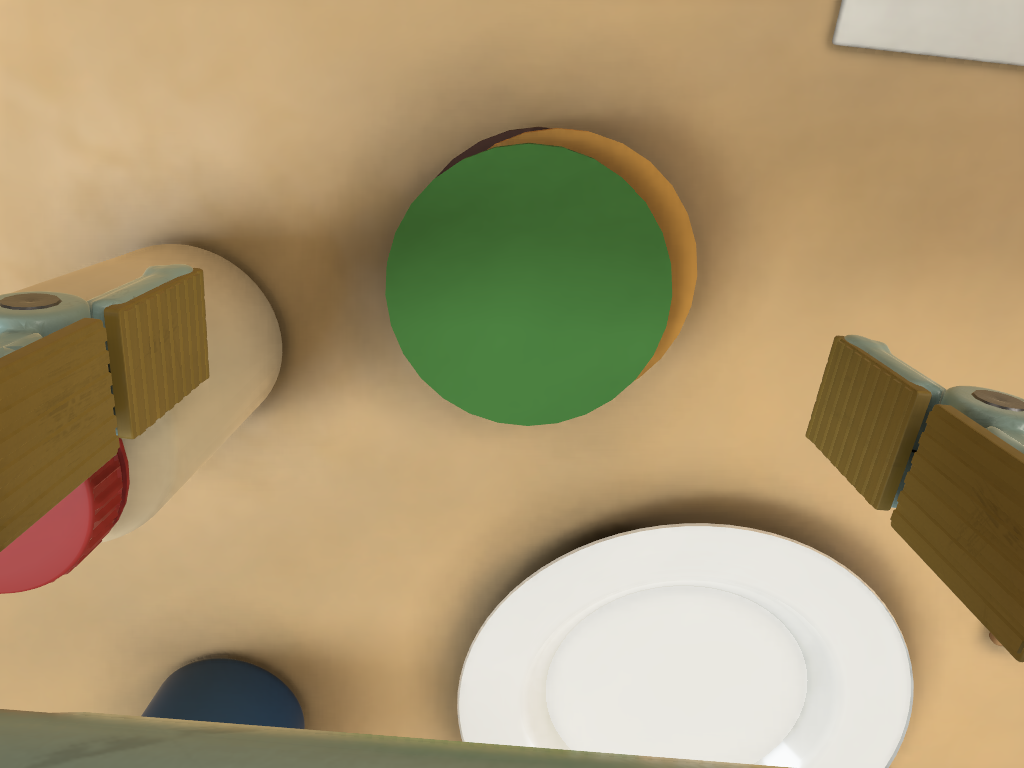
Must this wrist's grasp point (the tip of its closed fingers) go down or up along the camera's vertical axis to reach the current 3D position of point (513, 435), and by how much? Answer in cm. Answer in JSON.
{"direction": "down", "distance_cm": 3.1}

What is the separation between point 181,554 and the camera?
33.9 cm

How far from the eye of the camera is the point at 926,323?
285mm

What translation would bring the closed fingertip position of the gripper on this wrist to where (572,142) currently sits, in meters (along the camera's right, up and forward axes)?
(0.018, 0.073, 0.032)

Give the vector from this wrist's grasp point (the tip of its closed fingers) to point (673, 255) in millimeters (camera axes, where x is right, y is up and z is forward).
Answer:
(55, 37, 45)

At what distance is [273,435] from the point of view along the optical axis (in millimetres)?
314

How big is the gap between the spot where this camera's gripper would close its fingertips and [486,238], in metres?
0.055

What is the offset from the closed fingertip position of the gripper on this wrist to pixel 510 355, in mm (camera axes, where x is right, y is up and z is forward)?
(-2, 2, 50)

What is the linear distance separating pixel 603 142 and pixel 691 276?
2.21 inches

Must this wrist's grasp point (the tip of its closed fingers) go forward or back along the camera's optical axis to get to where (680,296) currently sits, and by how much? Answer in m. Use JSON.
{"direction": "forward", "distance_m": 0.050}

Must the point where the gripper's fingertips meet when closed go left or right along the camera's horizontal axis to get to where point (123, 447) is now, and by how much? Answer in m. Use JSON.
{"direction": "left", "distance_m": 0.109}

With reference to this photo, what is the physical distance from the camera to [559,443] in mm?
311

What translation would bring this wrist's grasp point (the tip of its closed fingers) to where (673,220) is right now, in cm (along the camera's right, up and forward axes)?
(5.4, 4.8, 4.0)

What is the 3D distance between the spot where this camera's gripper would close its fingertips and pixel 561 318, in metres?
0.049

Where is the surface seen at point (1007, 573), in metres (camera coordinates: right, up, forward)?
(0.091, -0.035, 0.127)

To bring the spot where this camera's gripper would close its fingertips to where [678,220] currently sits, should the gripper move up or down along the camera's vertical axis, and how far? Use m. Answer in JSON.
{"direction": "up", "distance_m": 0.048}

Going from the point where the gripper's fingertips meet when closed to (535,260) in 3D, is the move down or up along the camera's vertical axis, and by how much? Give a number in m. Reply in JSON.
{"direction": "up", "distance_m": 0.034}

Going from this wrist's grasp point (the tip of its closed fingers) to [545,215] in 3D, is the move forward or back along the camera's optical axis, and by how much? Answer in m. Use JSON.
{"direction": "forward", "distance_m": 0.032}
